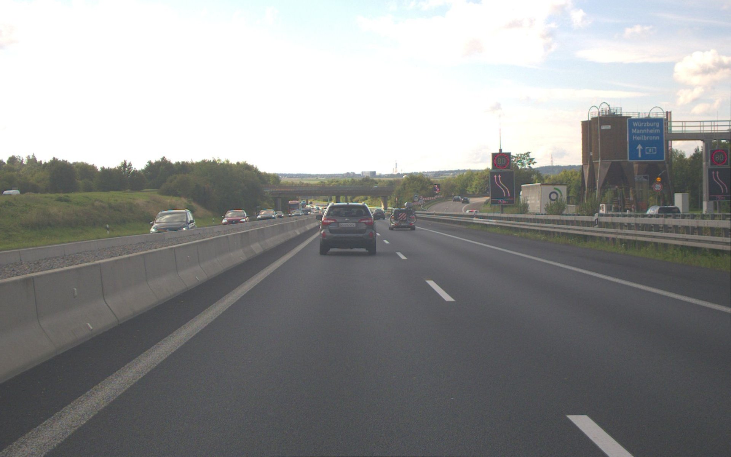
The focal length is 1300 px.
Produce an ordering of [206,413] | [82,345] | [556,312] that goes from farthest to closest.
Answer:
[556,312] > [82,345] > [206,413]

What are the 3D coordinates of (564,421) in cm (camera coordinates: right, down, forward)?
(147, 143, 952)

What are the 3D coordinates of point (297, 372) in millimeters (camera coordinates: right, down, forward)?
(-616, 1381, 12218)

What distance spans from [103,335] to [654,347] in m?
6.20

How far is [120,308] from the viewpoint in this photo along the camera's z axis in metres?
16.7

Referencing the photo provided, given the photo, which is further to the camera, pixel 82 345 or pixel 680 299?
pixel 680 299

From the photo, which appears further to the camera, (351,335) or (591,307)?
(591,307)

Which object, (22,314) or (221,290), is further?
(221,290)

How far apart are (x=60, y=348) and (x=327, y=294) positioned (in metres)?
10.3

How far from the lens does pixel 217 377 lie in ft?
38.5

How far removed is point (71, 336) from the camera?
13.6 m

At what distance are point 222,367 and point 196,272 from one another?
40.9 ft

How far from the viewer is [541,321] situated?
17.5 meters

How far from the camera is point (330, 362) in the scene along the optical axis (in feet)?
42.2

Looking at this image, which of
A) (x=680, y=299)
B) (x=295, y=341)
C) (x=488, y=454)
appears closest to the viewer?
(x=488, y=454)

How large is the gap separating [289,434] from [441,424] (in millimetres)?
1095

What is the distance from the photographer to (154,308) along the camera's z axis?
1854 cm

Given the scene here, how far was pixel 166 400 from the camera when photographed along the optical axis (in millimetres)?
10357

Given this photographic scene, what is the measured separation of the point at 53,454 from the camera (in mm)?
8056

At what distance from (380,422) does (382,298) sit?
12.7m

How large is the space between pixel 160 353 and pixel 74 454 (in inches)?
219

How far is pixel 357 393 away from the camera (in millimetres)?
10758

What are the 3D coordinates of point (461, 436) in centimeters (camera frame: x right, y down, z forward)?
(66, 142, 879)
